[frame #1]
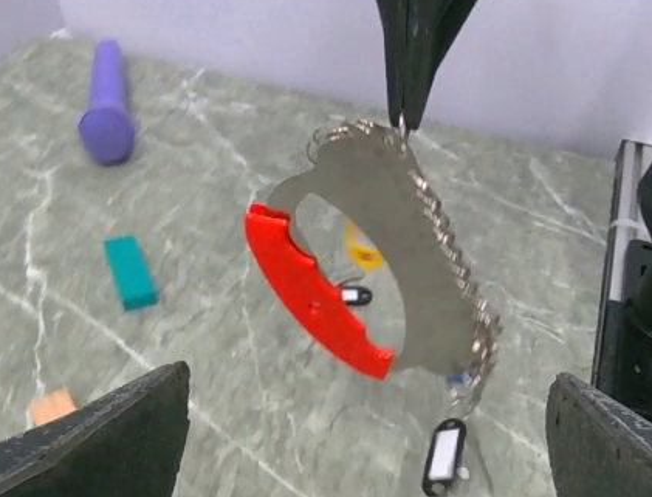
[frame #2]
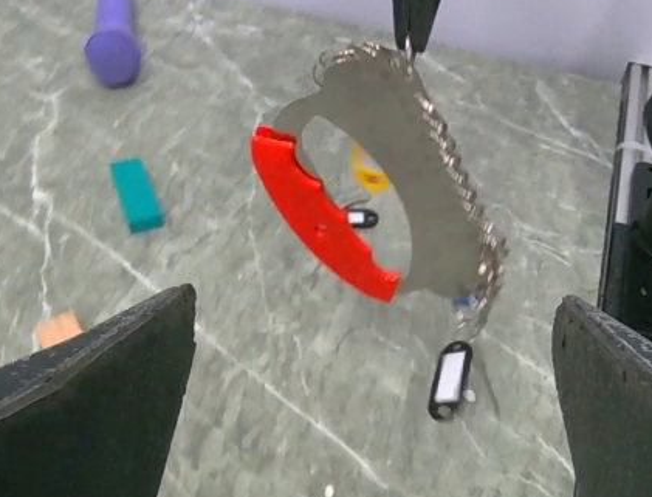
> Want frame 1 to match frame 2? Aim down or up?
down
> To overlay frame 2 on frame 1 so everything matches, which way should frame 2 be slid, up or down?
down
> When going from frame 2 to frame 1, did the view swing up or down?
up
